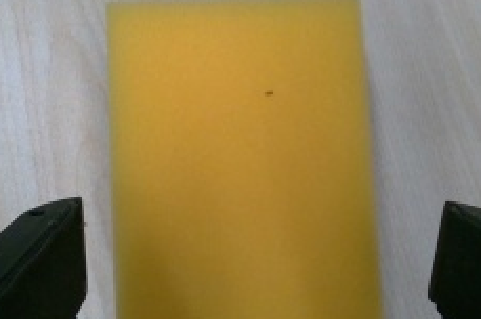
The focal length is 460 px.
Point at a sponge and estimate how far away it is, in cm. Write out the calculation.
Pixel: (248, 288)
Opposite edges: (114, 213), (372, 199)
Span in pixels = √((372 - 114)² + (213 - 199)²) = 258 px
True span ≈ 6.7 cm
Distance = focal length × true span / span in pixels = 460 × 6.7 / 258 = 11.9 cm
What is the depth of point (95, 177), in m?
0.152
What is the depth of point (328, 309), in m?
0.117
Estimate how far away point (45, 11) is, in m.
0.155
